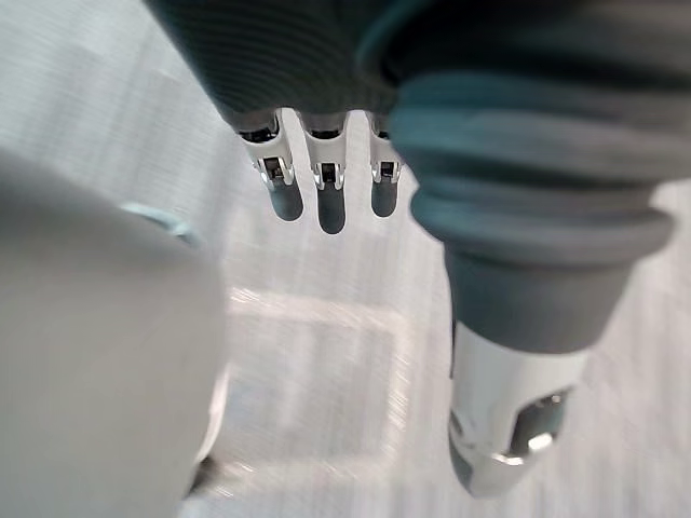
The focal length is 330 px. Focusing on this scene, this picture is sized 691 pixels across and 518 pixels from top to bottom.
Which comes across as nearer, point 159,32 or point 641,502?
point 159,32

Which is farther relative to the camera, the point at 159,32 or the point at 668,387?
the point at 668,387

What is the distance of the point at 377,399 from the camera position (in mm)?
570

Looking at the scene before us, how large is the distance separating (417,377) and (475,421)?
55.9 cm

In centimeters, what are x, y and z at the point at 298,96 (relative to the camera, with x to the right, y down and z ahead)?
(-1.4, -4.2, 7.9)

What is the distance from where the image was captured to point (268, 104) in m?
0.085

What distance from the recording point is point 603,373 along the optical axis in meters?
0.803

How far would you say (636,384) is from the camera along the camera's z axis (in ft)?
2.764

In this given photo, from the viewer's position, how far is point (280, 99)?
0.268ft

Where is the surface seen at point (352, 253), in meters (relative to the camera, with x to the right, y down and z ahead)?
(-0.003, -0.028, 0.587)

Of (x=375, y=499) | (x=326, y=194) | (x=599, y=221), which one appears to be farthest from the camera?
(x=375, y=499)

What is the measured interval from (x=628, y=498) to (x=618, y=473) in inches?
3.10

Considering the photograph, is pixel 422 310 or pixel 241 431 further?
pixel 422 310

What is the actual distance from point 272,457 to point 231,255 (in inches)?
12.38

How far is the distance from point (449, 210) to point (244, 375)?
1.638 ft

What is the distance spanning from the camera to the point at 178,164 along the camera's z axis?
48.9 cm

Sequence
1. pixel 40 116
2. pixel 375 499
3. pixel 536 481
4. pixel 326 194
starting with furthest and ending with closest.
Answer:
pixel 536 481 → pixel 375 499 → pixel 40 116 → pixel 326 194

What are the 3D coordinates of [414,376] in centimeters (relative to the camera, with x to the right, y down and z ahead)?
(11.2, 20.1, 60.3)

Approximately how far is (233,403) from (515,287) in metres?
0.509

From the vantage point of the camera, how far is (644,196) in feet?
0.171

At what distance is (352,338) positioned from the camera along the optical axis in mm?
567

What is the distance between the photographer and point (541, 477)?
2.322 ft

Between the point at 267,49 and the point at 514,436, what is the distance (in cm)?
9.9
